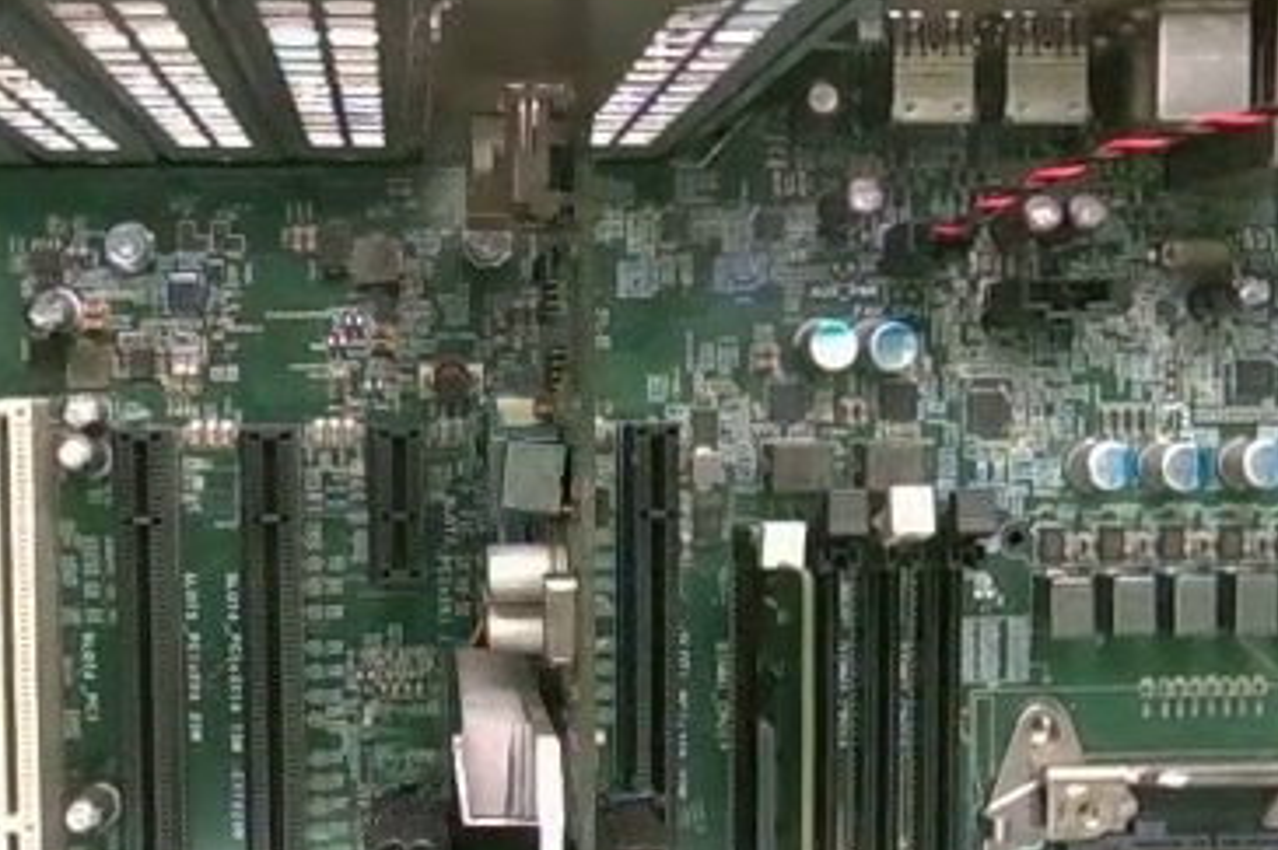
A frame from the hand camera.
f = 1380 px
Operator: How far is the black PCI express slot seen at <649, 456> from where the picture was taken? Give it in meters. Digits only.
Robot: 0.223
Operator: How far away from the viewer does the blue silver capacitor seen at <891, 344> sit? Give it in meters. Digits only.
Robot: 0.223
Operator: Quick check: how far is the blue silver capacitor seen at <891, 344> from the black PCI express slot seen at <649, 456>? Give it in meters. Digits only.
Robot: 0.043
